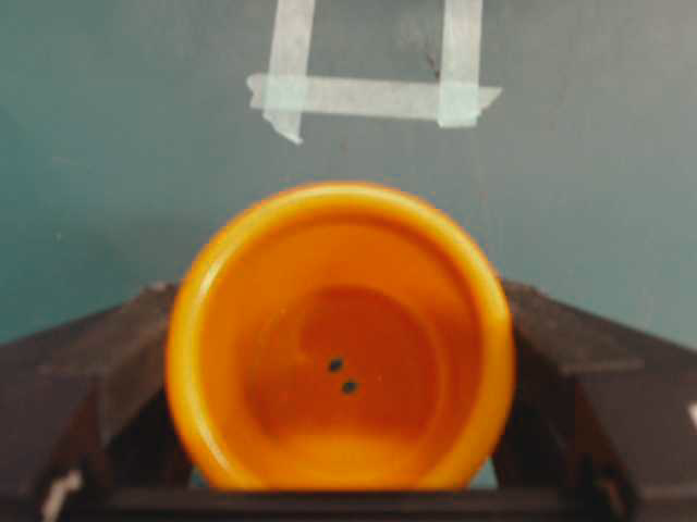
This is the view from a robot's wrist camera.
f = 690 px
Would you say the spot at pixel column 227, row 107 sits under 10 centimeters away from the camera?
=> No.
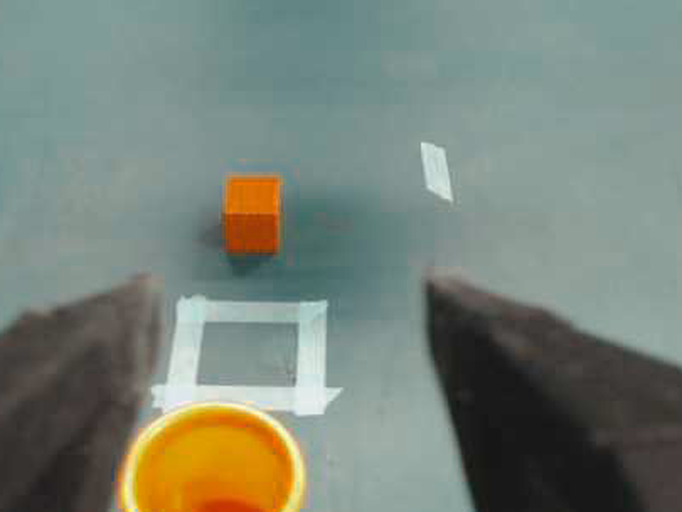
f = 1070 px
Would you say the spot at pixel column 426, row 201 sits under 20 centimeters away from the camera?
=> No.
